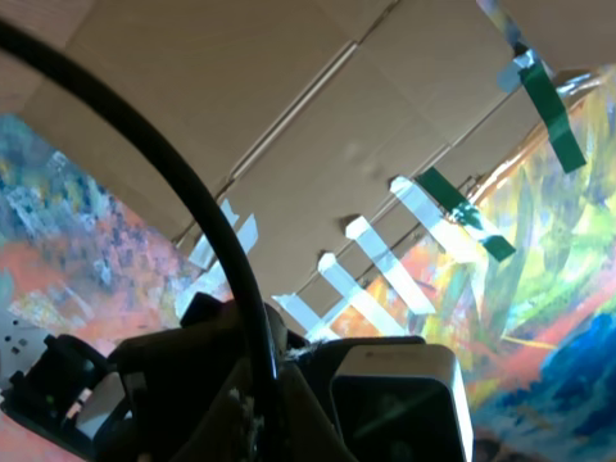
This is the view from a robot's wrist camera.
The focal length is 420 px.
Depth reading at the surface at column 510, row 121? Use cm. 94.1 centimeters
Assess if the surface at column 519, row 121 is at a larger distance from the camera than the surface at column 602, row 291. Answer yes or no. no
Depth-wise, how much farther is the surface at column 598, row 434 than the surface at column 182, row 273? Use cm. 29.1 centimeters
What's the 3D distance the surface at column 598, row 434 to the surface at column 182, row 273? Use cm. 131.5 centimeters
Camera distance of the surface at column 607, row 344? Use cm. 119.5 centimeters
Checking: how far is the surface at column 607, row 344 from the surface at column 519, row 121? Use cm. 69.9 centimeters
Measure the straight-line distance from the surface at column 529, row 442 to the surface at column 510, row 121. Use cm. 97.5 centimeters
From the camera, how far is the surface at column 529, row 442? Use cm. 130.5 centimeters
